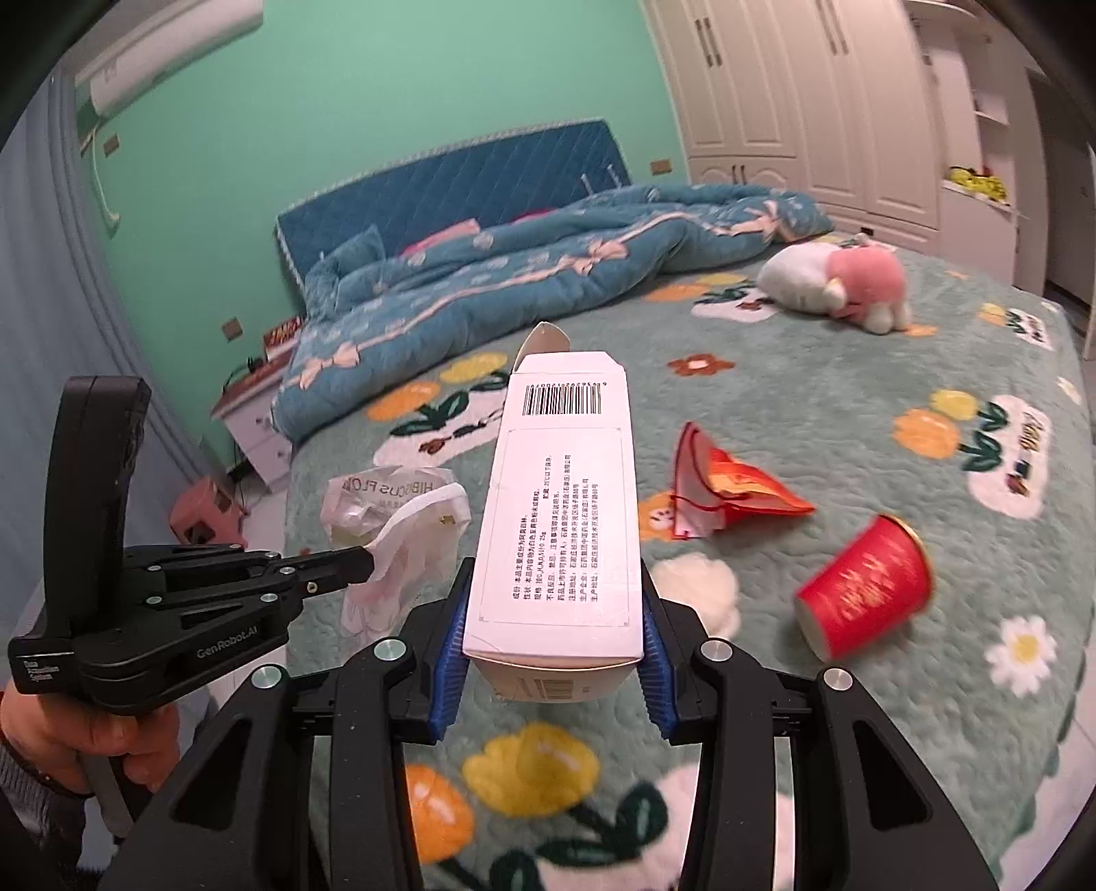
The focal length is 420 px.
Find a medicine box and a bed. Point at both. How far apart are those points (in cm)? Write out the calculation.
Medicine box: at (559, 508), depth ≈ 11.9 cm
Bed: at (891, 425), depth ≈ 32.9 cm
Difference in the image plane ≈ 35.7 cm
Depth difference = 32.9 − 11.9 = 21.0 cm
Distance = √(difference in the image plane² + depth difference²) = √(35.7² + 21.0²) = 41.4 cm
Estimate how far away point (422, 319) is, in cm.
71.5
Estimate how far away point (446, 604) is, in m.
0.100
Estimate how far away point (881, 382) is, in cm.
38.4
